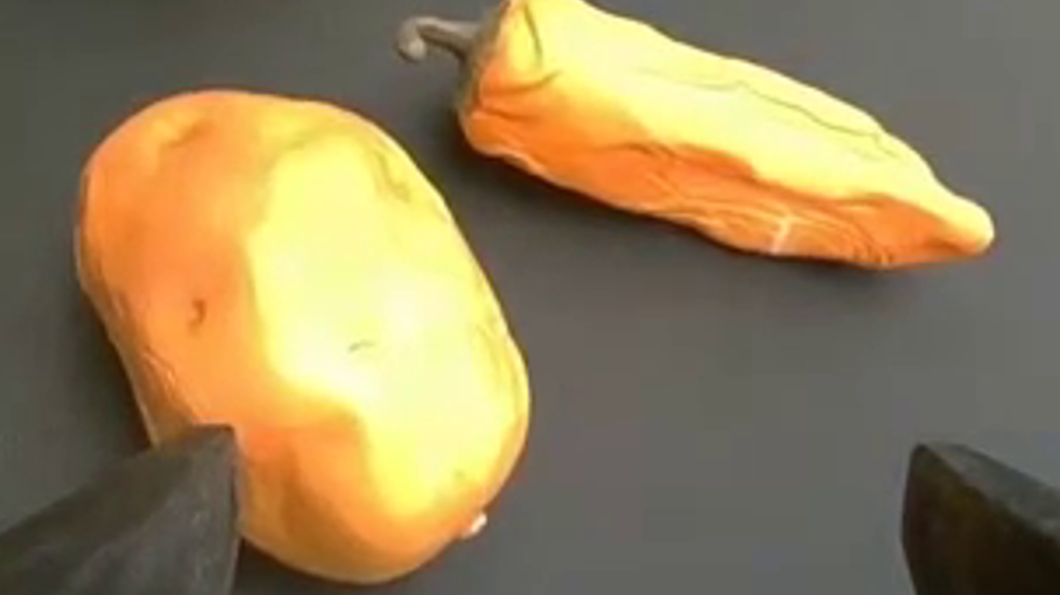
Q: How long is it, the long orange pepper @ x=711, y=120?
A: 13.9 cm
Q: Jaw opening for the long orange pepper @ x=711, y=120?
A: 3.8 cm
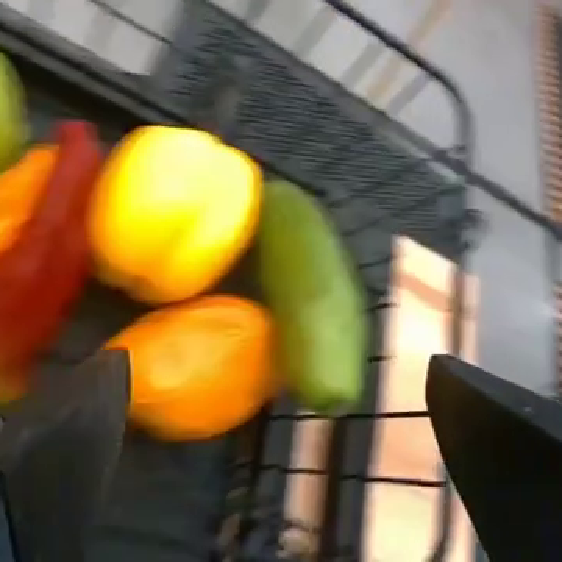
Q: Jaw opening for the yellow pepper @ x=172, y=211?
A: 7.0 cm
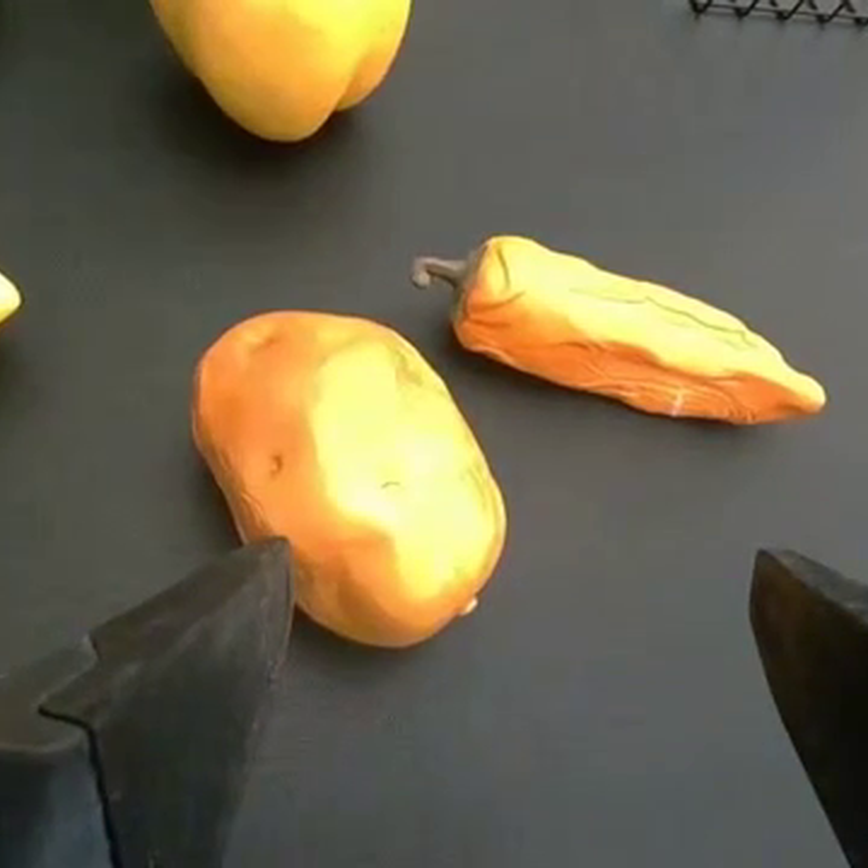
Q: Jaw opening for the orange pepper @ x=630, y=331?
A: 3.8 cm
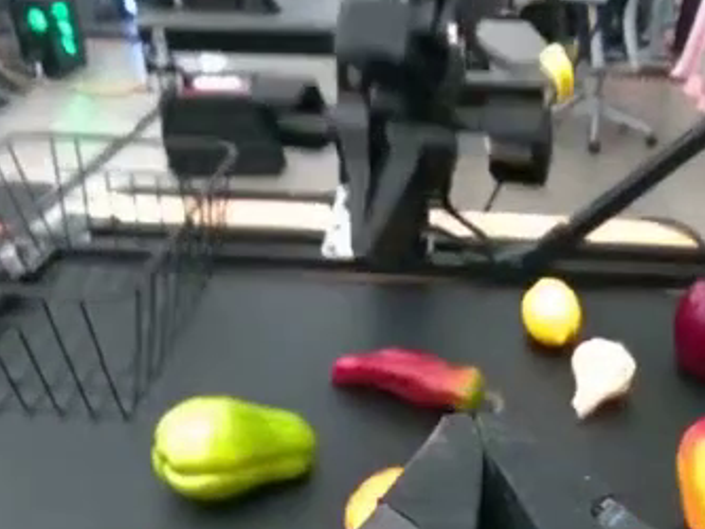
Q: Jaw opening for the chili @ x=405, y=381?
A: 4.0 cm
